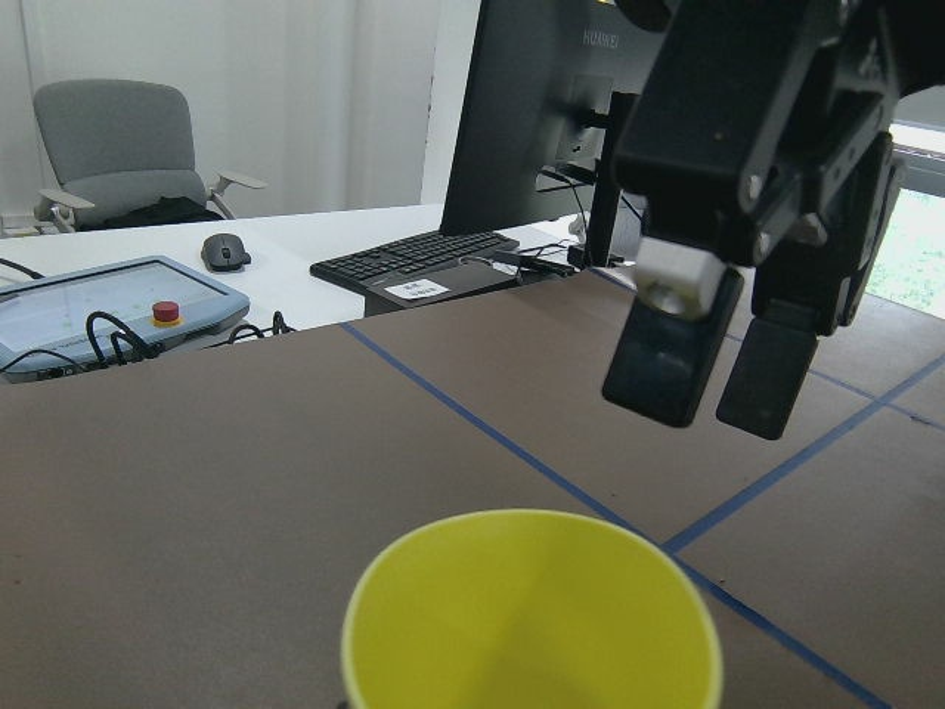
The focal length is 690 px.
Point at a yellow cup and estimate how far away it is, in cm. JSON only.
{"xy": [520, 609], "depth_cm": 15.7}
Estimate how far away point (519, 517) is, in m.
0.155
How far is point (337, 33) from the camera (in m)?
2.163
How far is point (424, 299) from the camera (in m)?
0.861
